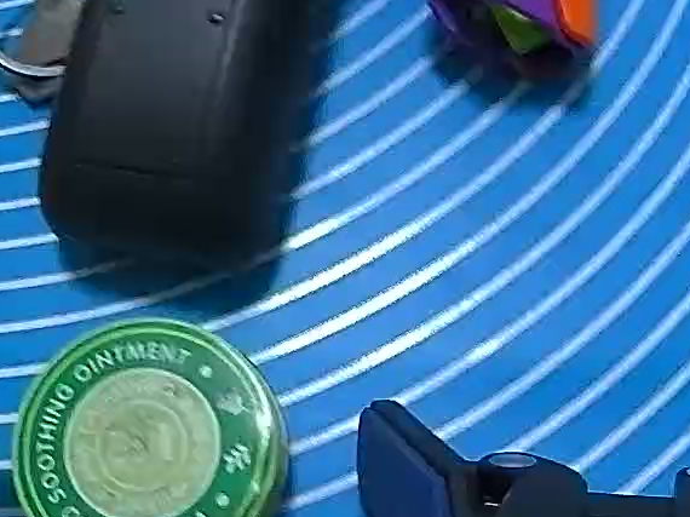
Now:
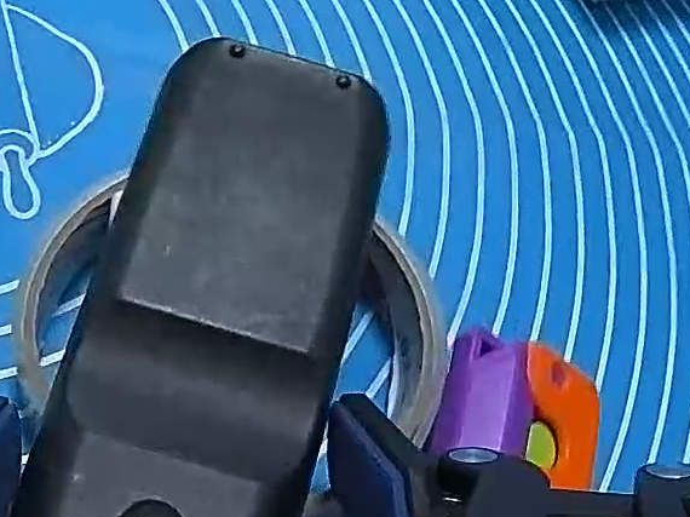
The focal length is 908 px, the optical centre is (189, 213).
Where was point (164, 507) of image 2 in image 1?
out of view
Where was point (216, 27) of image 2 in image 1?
out of view
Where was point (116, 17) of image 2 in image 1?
out of view
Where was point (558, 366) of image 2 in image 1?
out of view
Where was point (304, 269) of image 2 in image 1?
out of view
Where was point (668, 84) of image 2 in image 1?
out of view
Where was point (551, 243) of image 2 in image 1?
out of view
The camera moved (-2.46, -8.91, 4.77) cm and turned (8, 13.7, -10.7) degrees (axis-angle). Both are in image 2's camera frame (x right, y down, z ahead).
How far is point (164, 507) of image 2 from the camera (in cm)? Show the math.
Same point in image 1: out of view, so can't triangulate
Estimated depth ≈ 13.9 cm
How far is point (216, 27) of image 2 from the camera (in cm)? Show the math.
Same point in image 1: out of view, so can't triangulate
Estimated depth ≈ 24.9 cm
